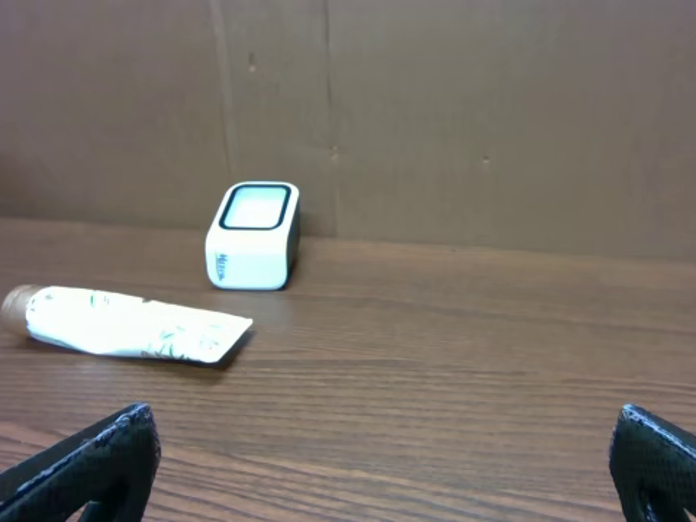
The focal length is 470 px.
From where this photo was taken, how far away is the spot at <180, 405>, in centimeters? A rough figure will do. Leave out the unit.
37
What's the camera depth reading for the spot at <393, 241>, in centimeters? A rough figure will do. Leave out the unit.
65
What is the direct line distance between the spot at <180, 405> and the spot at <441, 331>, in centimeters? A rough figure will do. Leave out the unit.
24
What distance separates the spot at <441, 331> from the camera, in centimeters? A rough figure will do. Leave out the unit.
45
